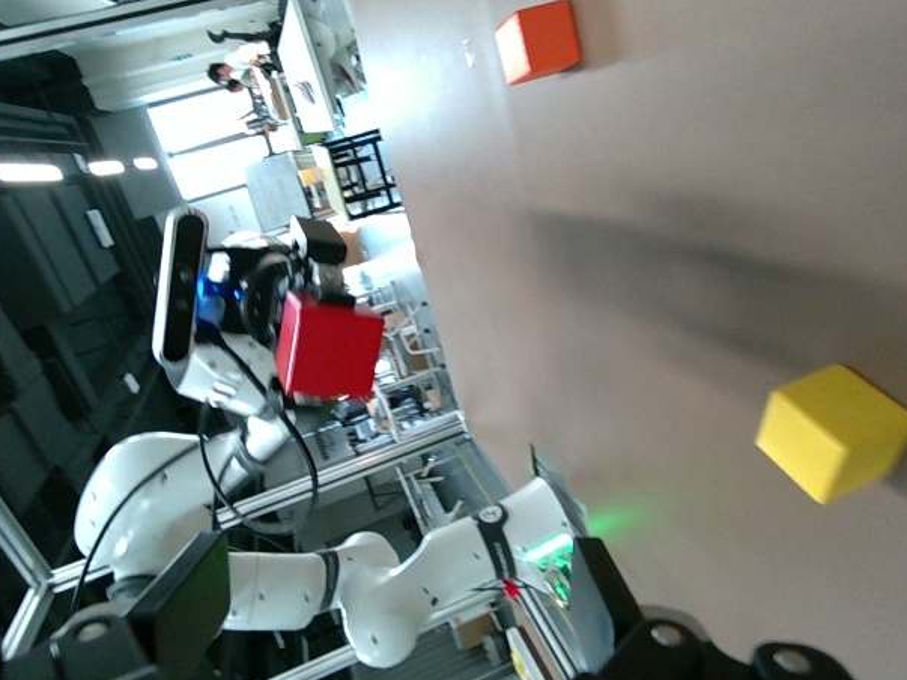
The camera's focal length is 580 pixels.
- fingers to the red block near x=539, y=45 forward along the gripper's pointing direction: 33.8 centimeters
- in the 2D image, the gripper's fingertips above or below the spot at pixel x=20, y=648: Above
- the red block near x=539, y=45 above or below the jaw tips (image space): Above
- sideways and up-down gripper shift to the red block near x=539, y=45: Right 9.1 centimeters, up 26.0 centimeters
